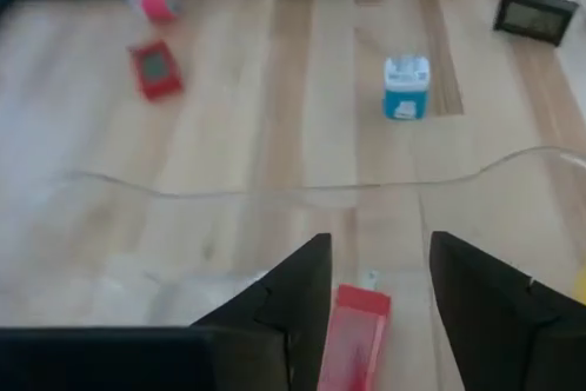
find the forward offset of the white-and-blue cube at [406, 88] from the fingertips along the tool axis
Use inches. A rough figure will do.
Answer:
The white-and-blue cube at [406, 88]: 8 inches.
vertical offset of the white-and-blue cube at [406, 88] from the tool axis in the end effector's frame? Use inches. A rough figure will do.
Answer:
The gripper should go 1 inch up.
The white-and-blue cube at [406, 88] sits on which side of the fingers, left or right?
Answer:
From what I can see, right.
